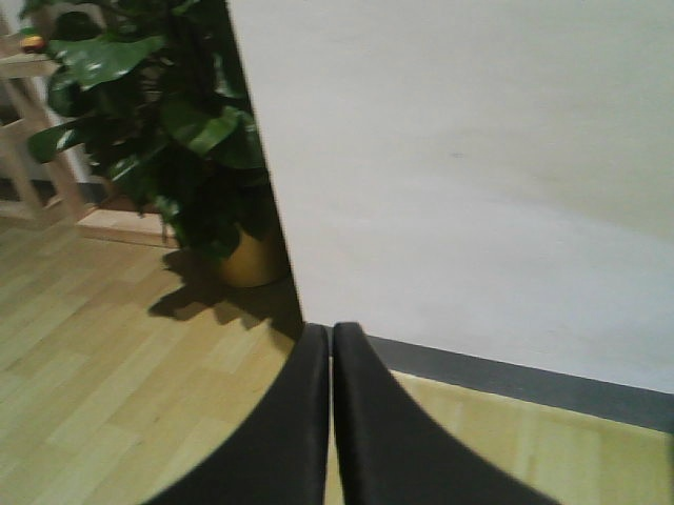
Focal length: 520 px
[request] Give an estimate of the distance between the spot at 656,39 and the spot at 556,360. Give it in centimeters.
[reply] 67.4 centimeters.
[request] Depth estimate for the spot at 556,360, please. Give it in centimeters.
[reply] 113.8 centimeters.
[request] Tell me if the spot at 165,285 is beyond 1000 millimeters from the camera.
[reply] Yes.
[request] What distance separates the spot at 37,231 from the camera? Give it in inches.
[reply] 99.0 inches.
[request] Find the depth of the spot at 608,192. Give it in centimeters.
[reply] 90.3 centimeters.
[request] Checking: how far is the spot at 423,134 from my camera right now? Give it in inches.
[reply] 39.0 inches.
